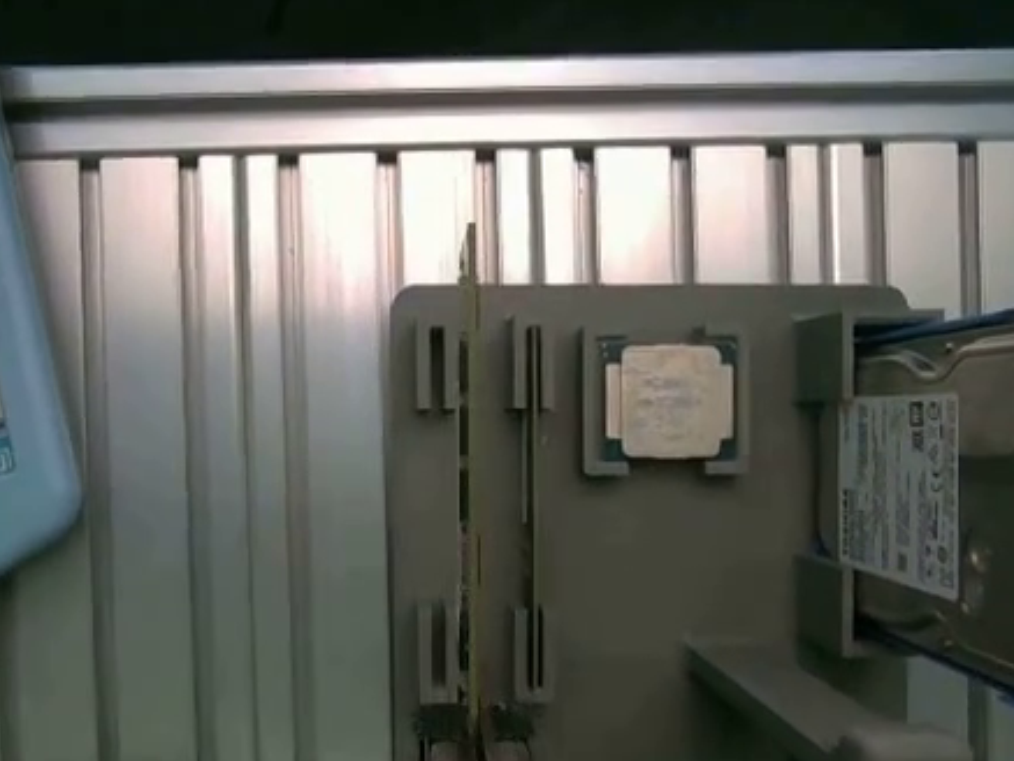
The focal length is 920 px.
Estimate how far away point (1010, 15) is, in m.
1.204
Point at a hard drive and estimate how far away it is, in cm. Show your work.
Location: (994, 520)
Edge pixels: (991, 319), (991, 683)
Apparent size = 683 - 319 = 364 px
Actual size: about 10.4 cm
Depth = focal length * actual size / apparent size = 920 * 10.4 / 364 = 26.3 cm
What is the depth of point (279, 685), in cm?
36.7
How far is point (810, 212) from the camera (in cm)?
37.2
